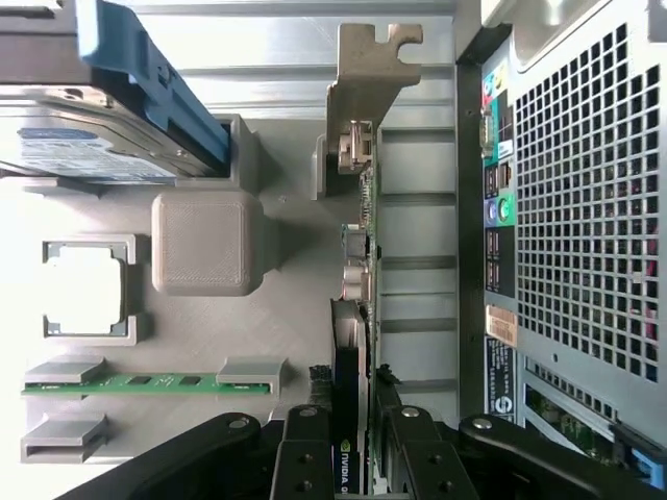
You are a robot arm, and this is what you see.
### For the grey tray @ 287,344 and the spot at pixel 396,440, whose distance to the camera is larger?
The grey tray @ 287,344 is the more distant one.

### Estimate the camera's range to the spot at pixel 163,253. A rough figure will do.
Maybe 4 inches.

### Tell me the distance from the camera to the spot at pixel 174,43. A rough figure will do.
It's 10 inches away.

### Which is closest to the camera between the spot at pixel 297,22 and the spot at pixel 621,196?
The spot at pixel 621,196, I think.

